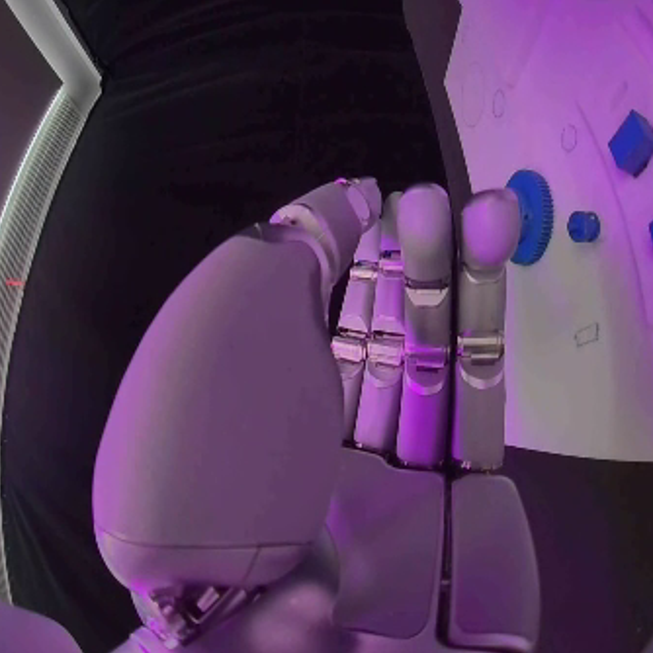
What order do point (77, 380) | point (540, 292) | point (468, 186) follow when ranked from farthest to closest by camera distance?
point (77, 380) > point (468, 186) > point (540, 292)

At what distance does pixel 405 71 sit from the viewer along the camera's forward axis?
0.708 metres

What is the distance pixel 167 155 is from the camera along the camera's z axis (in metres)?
0.738

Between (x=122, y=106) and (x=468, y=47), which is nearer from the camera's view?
(x=468, y=47)

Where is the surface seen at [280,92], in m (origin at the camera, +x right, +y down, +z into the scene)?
(-0.143, -0.613, 0.725)

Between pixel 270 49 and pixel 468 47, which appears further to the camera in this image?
pixel 270 49

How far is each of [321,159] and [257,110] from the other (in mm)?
281

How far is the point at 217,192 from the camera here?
70.4 centimetres

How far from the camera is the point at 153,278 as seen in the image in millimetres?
693

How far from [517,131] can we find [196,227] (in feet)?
2.525

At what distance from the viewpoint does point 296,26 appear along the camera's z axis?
747 mm

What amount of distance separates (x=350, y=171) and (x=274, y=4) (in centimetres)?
74.2

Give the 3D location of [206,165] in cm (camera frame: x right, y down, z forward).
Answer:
(-37.9, -40.5, 71.8)

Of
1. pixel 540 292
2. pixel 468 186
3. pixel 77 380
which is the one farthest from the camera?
pixel 77 380

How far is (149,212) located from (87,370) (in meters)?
0.499

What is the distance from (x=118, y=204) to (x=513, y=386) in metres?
1.137

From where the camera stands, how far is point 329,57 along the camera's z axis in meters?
0.726

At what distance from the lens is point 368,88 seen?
70.6 cm

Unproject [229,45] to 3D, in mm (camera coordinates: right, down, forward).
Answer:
(-373, -890, 765)

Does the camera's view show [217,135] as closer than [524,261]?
No

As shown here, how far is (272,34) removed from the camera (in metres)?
0.750

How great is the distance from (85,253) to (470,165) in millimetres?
1179

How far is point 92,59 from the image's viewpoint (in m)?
0.702
